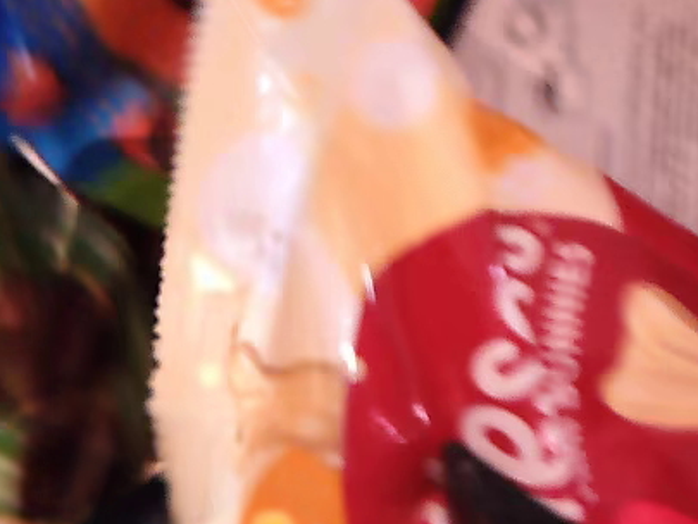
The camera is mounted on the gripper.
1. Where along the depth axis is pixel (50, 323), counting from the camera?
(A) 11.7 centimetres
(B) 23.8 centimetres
A
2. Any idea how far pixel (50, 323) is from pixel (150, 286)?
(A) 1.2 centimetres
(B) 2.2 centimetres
B
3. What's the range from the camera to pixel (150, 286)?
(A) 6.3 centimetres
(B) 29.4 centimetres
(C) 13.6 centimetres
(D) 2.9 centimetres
C
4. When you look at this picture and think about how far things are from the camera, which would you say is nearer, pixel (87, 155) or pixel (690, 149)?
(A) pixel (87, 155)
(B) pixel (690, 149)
A
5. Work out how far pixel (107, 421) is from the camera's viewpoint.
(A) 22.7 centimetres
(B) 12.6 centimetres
B
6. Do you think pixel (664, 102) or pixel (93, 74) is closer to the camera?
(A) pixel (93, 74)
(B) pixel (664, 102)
A
